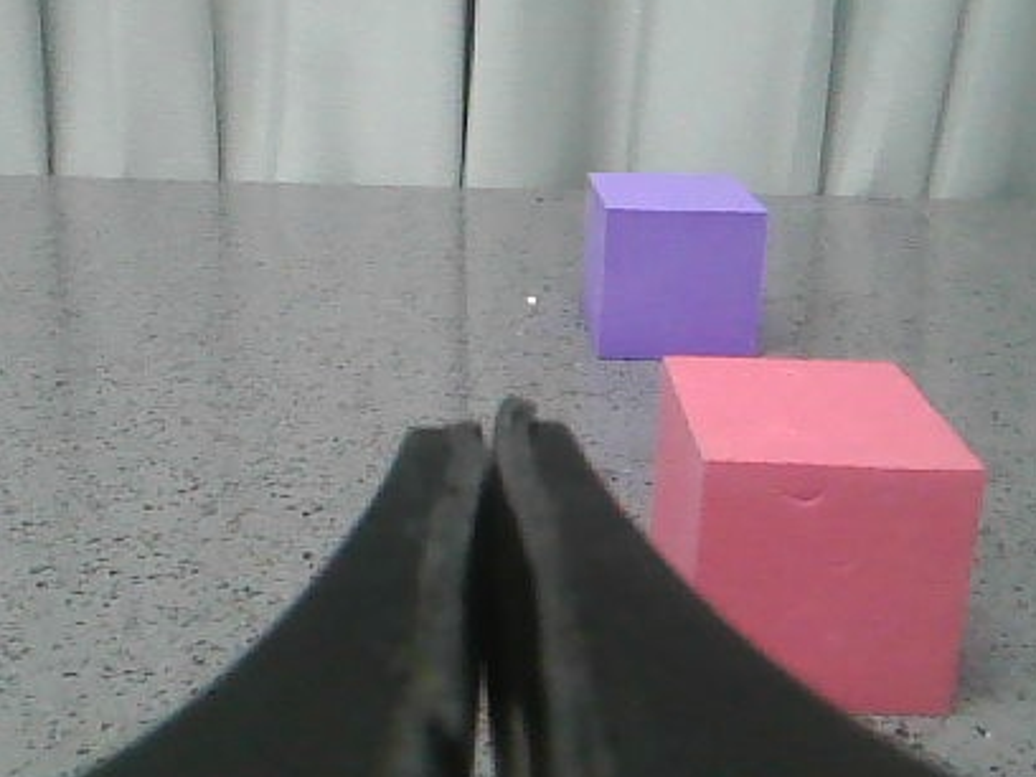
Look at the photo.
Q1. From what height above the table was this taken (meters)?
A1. about 0.180 metres

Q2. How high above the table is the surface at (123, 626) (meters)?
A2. about 0.000 metres

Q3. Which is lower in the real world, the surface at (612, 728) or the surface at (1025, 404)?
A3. the surface at (1025, 404)

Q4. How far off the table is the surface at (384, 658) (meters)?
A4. about 0.135 metres

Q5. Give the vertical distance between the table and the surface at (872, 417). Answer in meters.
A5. about 0.060 metres

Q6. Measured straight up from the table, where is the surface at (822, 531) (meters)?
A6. about 0.046 metres

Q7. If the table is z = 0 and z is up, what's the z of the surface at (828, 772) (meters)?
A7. about 0.137 metres

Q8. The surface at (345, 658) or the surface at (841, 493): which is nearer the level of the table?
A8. the surface at (841, 493)

